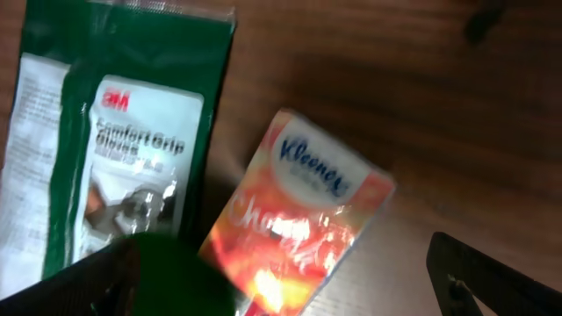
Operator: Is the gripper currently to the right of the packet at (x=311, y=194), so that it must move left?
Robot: no
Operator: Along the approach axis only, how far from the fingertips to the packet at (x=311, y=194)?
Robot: roughly 2.0 cm
